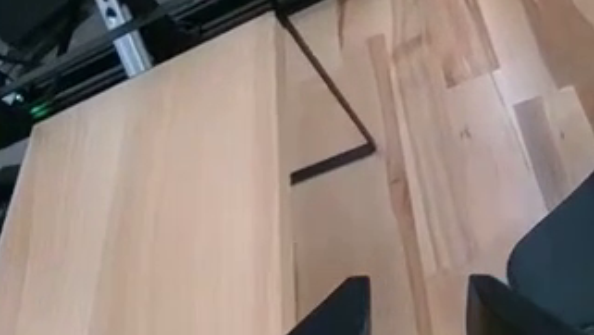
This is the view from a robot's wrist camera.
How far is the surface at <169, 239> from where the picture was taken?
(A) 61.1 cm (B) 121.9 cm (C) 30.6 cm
C
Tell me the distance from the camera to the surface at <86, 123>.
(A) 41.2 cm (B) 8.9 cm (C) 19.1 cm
A
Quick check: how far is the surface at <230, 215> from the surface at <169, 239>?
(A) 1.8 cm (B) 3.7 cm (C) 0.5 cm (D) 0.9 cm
B
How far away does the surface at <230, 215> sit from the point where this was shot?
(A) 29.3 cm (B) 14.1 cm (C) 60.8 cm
A
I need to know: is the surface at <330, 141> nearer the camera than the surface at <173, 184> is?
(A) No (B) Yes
A
